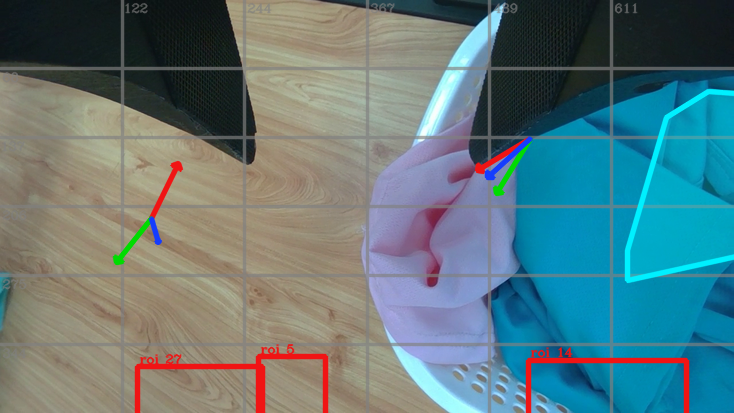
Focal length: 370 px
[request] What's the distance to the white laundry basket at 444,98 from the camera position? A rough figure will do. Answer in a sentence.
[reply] I'd say 0.21 m.
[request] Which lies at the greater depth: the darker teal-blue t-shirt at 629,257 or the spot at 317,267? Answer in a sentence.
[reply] I'd go with the spot at 317,267.
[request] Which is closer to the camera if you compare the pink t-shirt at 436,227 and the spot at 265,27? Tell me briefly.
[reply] the pink t-shirt at 436,227
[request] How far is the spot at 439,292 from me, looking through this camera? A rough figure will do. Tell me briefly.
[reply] Roughly 0.16 m from the viewpoint.
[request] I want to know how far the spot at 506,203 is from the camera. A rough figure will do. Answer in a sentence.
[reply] It's roughly 0.20 m from the lens.
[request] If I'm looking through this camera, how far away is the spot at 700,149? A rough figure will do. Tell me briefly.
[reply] Depth: 0.18 m.
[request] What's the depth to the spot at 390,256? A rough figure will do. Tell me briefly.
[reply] Looks like 0.17 m.
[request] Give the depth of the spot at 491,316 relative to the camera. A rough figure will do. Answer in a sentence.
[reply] That's 0.22 m.
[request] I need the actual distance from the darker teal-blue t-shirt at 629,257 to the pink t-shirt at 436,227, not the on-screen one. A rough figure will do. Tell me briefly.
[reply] Close to 0.10 m.
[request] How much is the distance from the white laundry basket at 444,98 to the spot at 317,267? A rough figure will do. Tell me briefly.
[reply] Close to 0.18 m.
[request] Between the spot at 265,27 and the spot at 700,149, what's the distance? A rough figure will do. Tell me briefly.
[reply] Roughly 0.35 m.
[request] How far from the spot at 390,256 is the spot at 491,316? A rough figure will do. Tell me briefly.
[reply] Just about 0.09 m.
